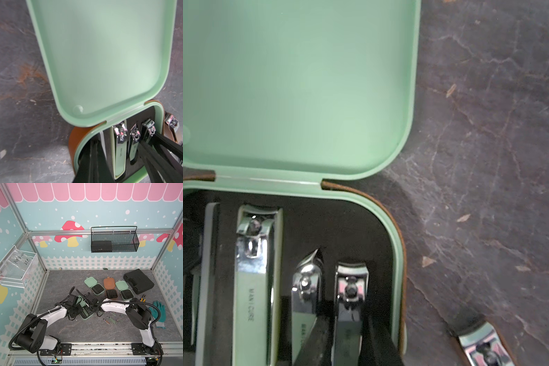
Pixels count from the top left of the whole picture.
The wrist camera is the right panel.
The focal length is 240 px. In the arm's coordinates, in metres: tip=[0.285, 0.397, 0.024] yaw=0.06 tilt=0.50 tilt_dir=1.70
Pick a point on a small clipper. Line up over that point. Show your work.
Small clipper: pixel (348, 288)
Going straight down, the gripper lands at: (351, 334)
Offset right in the image ≈ -0.001 m
Offset up in the image ≈ 0.018 m
Image right, in the arm's axes = (cos(yaw), sin(yaw)) = (cos(0.06), sin(0.06)) = (0.998, 0.060)
Image up, in the arm's axes = (-sin(yaw), cos(yaw)) = (-0.060, 0.998)
Move = offset right · image right + offset up · image up = -0.001 · (0.998, 0.060) + 0.018 · (-0.060, 0.998) = (-0.002, 0.018) m
Goal = tip + move = (0.285, 0.397) + (-0.002, 0.018) = (0.283, 0.415) m
Distance to move = √((-0.002)² + 0.018²) = 0.018 m
Lined up to begin with (within 0.02 m)? 0.018 < 0.02, so yes
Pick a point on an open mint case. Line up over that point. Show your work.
Open mint case: pixel (274, 88)
Going straight down, the gripper lands at: (351, 334)
Offset right in the image ≈ -0.036 m
Offset up in the image ≈ 0.099 m
Image right, in the arm's axes = (cos(yaw), sin(yaw)) = (cos(0.06), sin(0.06)) = (0.998, 0.060)
Image up, in the arm's axes = (-sin(yaw), cos(yaw)) = (-0.060, 0.998)
Move = offset right · image right + offset up · image up = -0.036 · (0.998, 0.060) + 0.099 · (-0.060, 0.998) = (-0.042, 0.097) m
Goal = tip + move = (0.285, 0.397) + (-0.042, 0.097) = (0.243, 0.494) m
Distance to move = √((-0.042)² + 0.097²) = 0.106 m
Lined up to begin with (within 0.02 m)? 0.106 ≥ 0.02, so no
